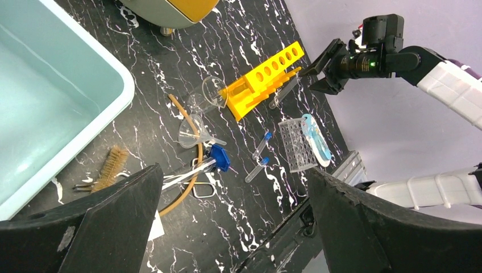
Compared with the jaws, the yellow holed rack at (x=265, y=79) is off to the right.
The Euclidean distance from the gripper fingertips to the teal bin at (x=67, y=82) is 12.0 in.
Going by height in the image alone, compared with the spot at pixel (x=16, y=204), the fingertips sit higher.
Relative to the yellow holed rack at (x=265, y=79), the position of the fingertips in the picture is lower.
